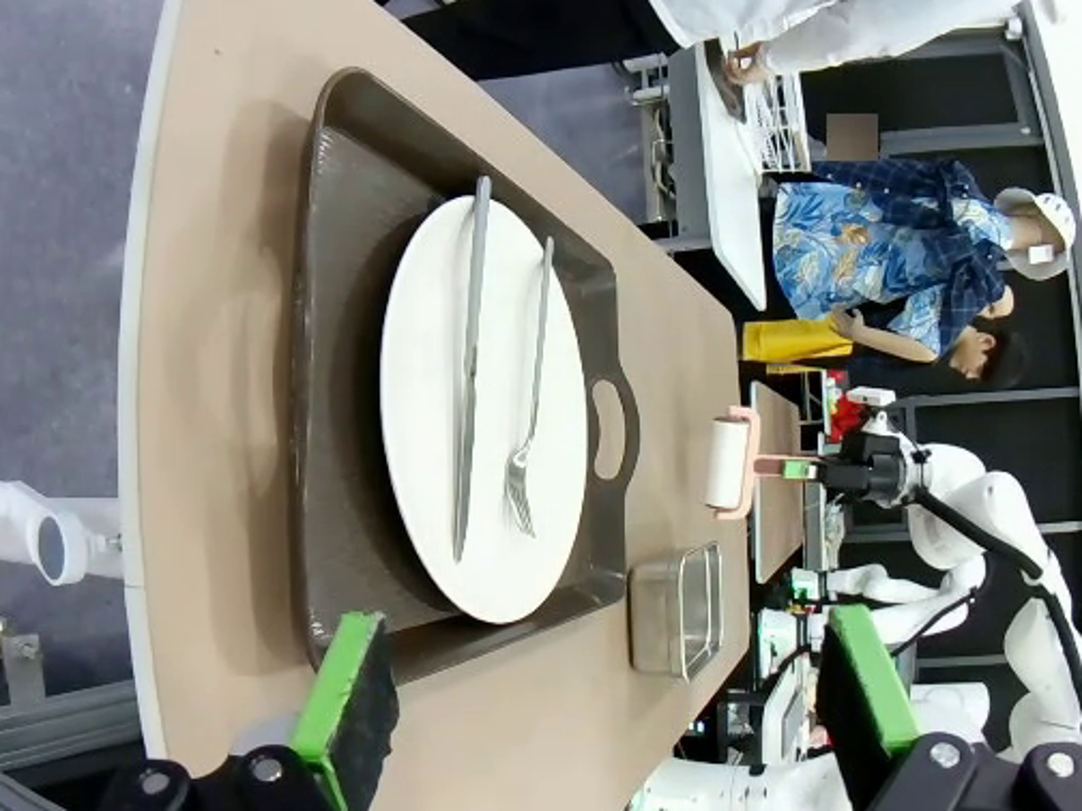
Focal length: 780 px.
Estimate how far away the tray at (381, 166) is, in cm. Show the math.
Physical size ≈ 28.6 cm
Edge pixels: (463, 662), (468, 147)
Size in pixels = √((468 - 463)² + (662 - 147)²) = 515 px
Depth = focal length × physical size / size in pixels = 780 × 28.6 / 515 = 43.3 cm
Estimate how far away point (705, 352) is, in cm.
111.3
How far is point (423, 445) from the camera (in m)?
0.40
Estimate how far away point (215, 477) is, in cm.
28.3
